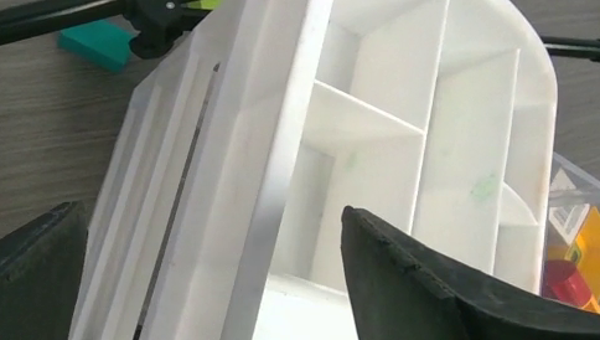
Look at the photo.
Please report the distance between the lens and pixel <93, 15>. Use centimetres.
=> 29.4
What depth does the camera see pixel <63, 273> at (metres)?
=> 0.114
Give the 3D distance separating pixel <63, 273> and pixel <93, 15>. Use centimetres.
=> 22.3
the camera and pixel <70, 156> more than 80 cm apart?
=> nope
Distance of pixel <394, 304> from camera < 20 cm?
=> yep
